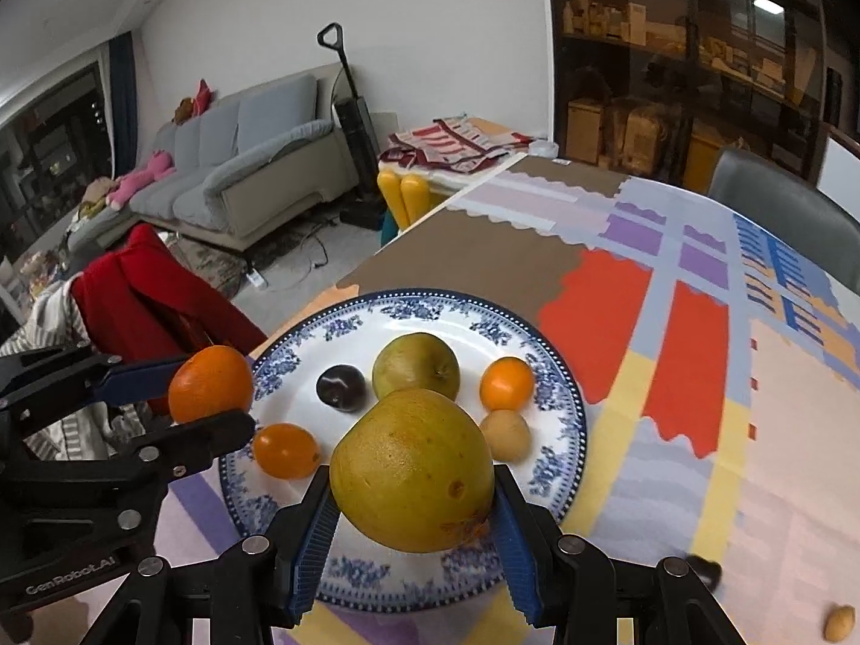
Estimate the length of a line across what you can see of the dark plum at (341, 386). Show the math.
Real span: about 2.8 cm
Opposite edges: (341, 364), (341, 412)
Span in pixels = 412 - 364 = 48 px
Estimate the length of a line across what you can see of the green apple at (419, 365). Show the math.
Real span: about 4.6 cm
Opposite edges: (373, 365), (459, 366)
Span in pixels = sqrt((459 - 373)^2 + (366 - 365)^2) = 86 px
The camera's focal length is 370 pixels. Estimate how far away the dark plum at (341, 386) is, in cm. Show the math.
Depth = focal length * real span / span in pixels = 370 * 2.8 / 48 = 21.6 cm
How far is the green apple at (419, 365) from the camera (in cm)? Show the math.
Depth = focal length * real span / span in pixels = 370 * 4.6 / 86 = 19.8 cm
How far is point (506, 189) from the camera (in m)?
0.416
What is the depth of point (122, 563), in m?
0.070
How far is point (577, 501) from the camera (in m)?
0.175
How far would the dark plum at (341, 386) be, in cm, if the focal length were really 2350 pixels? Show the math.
Depth = focal length * real span / span in pixels = 2350 * 2.8 / 48 = 137.1 cm
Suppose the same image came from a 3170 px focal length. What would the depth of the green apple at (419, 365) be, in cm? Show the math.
Depth = focal length * real span / span in pixels = 3170 * 4.6 / 86 = 169.6 cm
